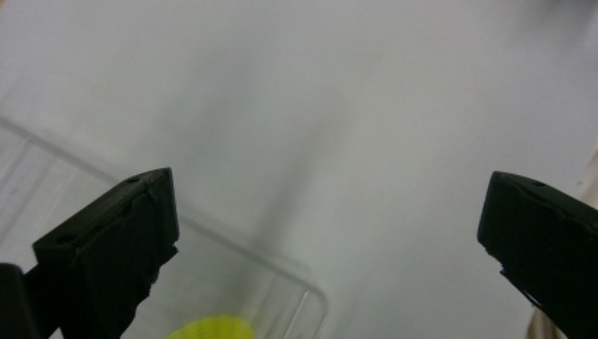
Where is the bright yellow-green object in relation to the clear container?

The bright yellow-green object is in the clear container.

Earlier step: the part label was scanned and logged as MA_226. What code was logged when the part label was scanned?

The logged code was MA_226.

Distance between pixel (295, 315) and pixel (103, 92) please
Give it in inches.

Approx. 9.1 inches

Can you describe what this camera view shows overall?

The view looks down on a plain, pale grey surface with soft shadows across it, and two black gripper fingers come in from the left and right. A clear container with a rounded corner is at the lower left, with something bright yellow-green in it. The picture is somewhat blurry.

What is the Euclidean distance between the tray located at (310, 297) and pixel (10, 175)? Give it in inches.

Approx. 9.7 inches

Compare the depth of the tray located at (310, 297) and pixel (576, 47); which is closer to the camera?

The tray located at (310, 297)

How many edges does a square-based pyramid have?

A square-based pyramid has eight edges.

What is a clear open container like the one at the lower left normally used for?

It is normally used for holding or storing small items.

